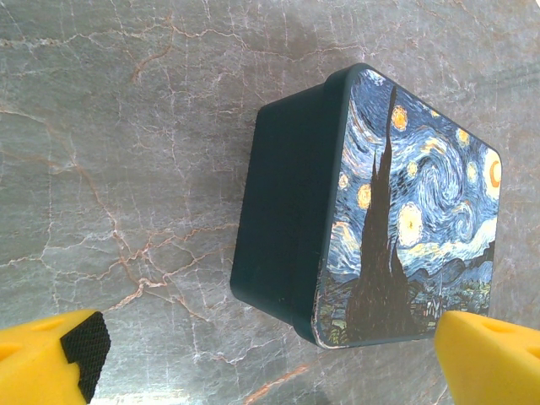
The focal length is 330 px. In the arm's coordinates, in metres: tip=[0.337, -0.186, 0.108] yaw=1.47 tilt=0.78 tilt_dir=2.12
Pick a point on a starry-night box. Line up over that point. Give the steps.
Starry-night box: at (291, 210)
Where the gripper would land: (155, 271)
Error right in the image: about 0.050 m
Error up in the image: about 0.031 m
Image right, in the arm's axes = (cos(yaw), sin(yaw)) = (cos(1.47), sin(1.47)) = (0.101, 0.995)
Image up, in the arm's axes = (-sin(yaw), cos(yaw)) = (-0.995, 0.101)
Move = error right * image right + error up * image up = 0.050 * (0.101, 0.995) + 0.031 * (-0.995, 0.101) = (-0.026, 0.053) m
New position = tip + move = (0.337, -0.186) + (-0.026, 0.053) = (0.311, -0.133) m
Length of the move = sqrt((-0.026)^2 + 0.053^2) = 0.059 m
Lined up to begin with (within 0.02 m)? 0.059 >= 0.02, so no
